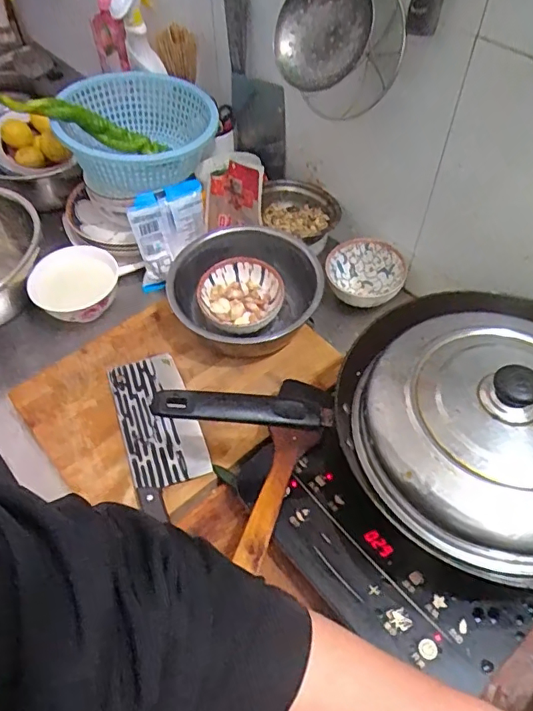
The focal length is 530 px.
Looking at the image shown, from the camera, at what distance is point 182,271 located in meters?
0.758

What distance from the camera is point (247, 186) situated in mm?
738

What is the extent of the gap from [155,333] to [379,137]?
400 millimetres

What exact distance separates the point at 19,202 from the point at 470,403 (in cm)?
70.3

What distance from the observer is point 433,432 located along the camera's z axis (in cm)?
48.4

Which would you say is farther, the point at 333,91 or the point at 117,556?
the point at 333,91

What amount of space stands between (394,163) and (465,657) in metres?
0.572

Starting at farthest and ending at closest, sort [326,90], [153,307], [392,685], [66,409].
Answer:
[153,307] > [66,409] > [326,90] > [392,685]

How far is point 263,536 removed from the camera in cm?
53.5

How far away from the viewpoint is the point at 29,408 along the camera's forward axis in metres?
0.696

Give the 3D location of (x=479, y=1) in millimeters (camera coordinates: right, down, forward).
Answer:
(203, -336, 503)

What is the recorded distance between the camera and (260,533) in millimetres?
537

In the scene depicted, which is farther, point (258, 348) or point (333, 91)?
point (258, 348)

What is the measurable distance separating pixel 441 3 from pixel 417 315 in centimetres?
30.6

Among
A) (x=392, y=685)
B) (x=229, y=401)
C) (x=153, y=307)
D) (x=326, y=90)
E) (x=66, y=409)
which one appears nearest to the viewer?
(x=392, y=685)

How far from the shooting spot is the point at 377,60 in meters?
0.620

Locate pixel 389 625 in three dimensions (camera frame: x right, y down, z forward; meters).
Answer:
(0.114, 0.250, 0.491)

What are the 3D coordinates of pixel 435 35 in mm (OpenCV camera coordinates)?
(172, -327, 540)

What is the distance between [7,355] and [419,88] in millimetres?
657

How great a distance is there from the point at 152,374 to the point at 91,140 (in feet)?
1.159

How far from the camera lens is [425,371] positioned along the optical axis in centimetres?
52.5

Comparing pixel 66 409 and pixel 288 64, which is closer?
pixel 288 64

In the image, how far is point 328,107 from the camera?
0.605m
